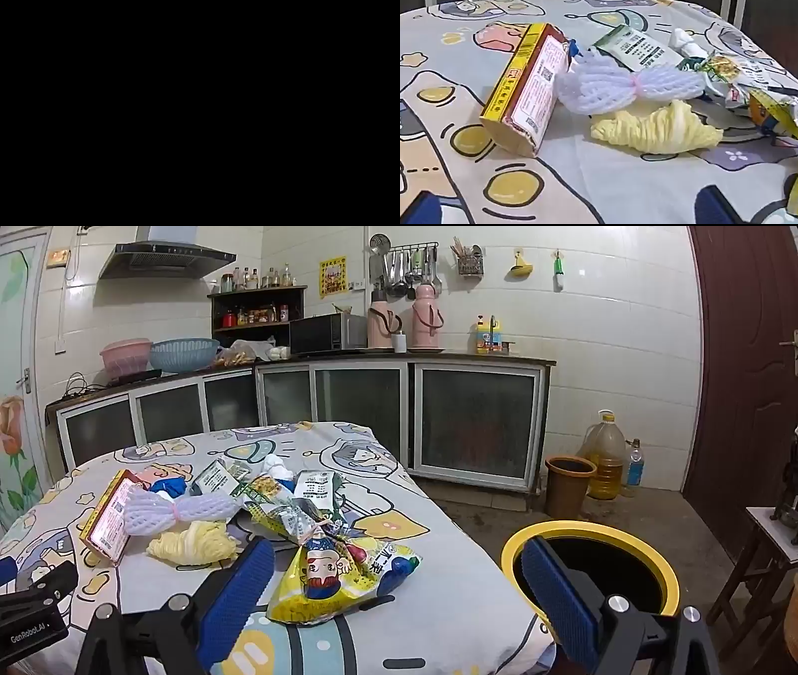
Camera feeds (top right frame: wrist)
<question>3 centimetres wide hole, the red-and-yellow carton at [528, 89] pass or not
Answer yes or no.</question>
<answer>no</answer>
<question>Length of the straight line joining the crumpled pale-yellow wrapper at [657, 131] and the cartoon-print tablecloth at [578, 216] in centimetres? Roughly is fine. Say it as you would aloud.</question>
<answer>eleven centimetres</answer>
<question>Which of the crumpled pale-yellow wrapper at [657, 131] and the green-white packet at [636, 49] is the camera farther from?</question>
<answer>the green-white packet</answer>
